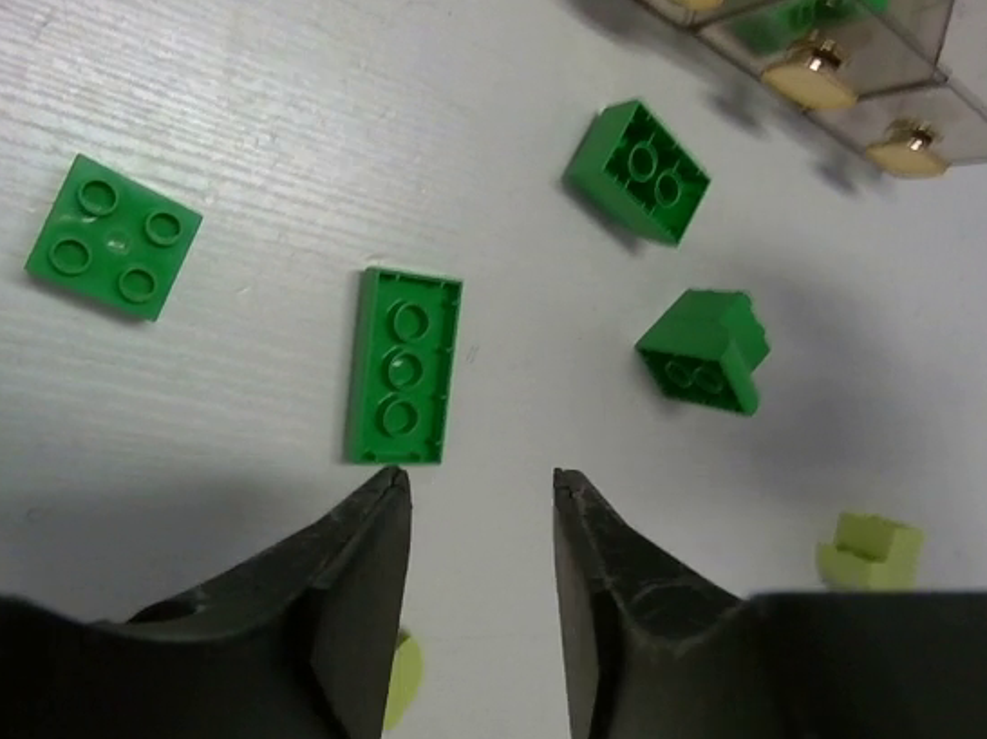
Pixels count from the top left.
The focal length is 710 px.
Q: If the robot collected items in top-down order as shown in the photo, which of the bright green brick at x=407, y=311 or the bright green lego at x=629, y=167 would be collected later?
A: the bright green brick
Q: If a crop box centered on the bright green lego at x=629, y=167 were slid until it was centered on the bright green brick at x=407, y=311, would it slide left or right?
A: left
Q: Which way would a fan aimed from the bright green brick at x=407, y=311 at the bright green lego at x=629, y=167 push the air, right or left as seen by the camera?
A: right
